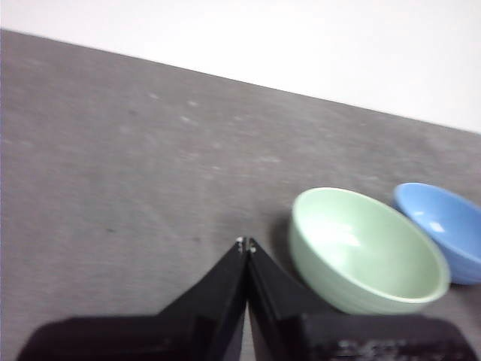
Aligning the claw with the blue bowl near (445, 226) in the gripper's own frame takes 24.8 centimetres to the right and 13.1 centimetres down.
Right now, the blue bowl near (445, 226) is 38.6 centimetres from the gripper tips.
